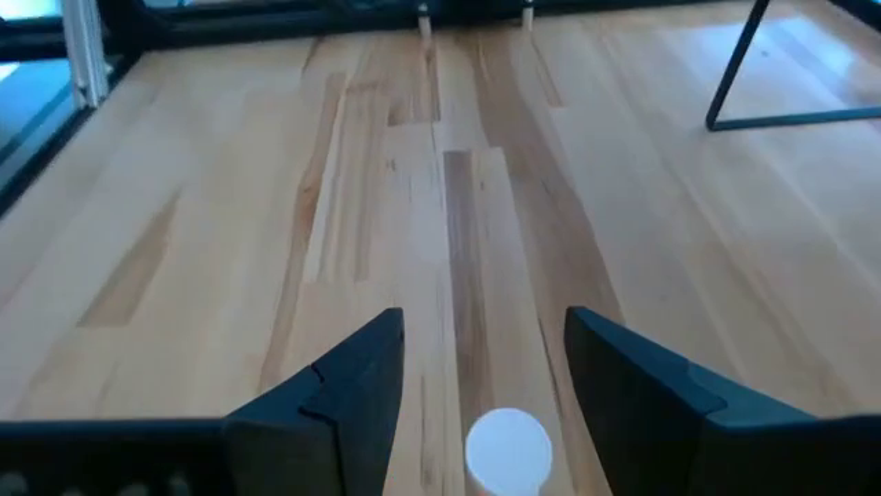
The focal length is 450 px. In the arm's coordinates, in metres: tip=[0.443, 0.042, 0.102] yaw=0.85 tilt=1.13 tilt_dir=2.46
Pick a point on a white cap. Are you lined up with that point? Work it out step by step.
White cap: pixel (510, 449)
Spot straight below the gripper: (492, 402)
Error right in the picture ~ 0.004 m
Error up in the picture ~ -0.014 m
Picture right, in the arm's axes = (cos(yaw), sin(yaw)) = (cos(0.85), sin(0.85)) = (0.660, 0.751)
Picture up, in the arm's axes = (-sin(yaw), cos(yaw)) = (-0.751, 0.660)
Move = error right * picture right + error up * picture up = 0.004 * (0.660, 0.751) + (-0.014) * (-0.751, 0.660) = (0.013, -0.006) m
New position = tip + move = (0.443, 0.042) + (0.013, -0.006) = (0.456, 0.036) m
Distance to move = sqrt(0.013**2 + (-0.006)**2) = 0.014 m
Lined up (within 0.02 m)? 0.014 < 0.02, so yes
